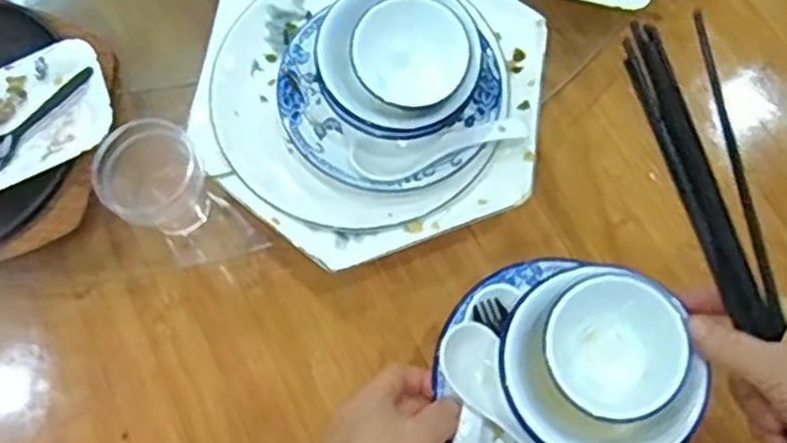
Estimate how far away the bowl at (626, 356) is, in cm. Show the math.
Endpoints: (618, 271), (618, 423)
Actual span ≈ 8.7 cm
Apparent span = 423 − 271 = 152 px
Focal length ≈ 740 px
Distance = focal length × actual span / apparent span = 740 × 8.7 / 152 = 42.4 cm
